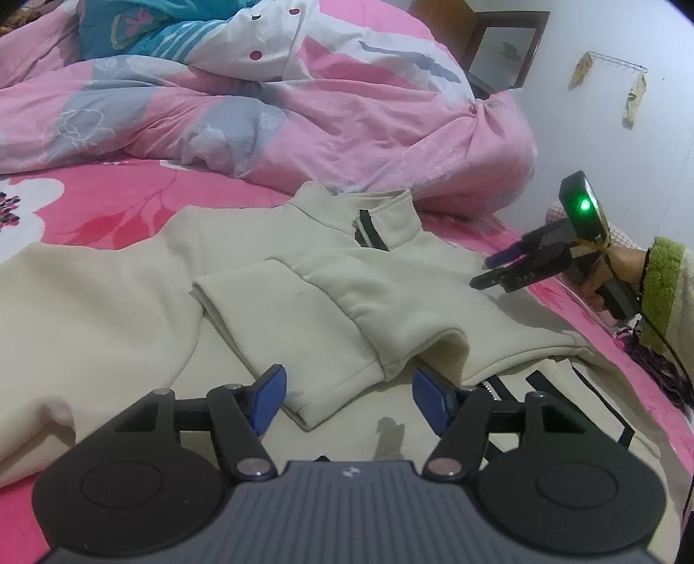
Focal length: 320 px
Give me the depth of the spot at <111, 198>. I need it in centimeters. 27 cm
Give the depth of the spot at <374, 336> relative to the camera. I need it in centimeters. 19 cm
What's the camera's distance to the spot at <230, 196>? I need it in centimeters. 36 cm
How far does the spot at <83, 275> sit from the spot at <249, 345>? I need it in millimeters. 116 mm
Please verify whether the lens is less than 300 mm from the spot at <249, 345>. yep
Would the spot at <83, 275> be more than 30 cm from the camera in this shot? nope
